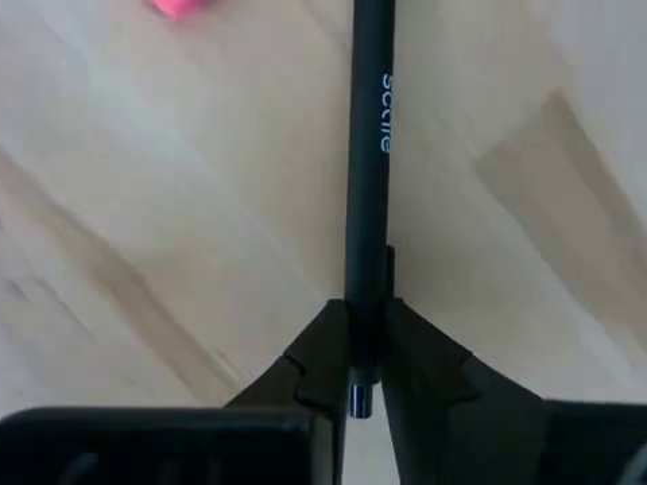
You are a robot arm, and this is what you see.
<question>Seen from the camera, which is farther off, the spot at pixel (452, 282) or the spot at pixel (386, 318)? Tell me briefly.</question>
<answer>It's the spot at pixel (452, 282).</answer>
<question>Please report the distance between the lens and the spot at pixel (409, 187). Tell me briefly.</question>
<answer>It's roughly 11.2 centimeters from the lens.</answer>
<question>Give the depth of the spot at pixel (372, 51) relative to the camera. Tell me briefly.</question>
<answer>Approximately 9.9 centimeters.</answer>
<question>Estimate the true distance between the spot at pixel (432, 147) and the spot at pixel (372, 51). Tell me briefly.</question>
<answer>Estimated: 2.8 centimeters.</answer>
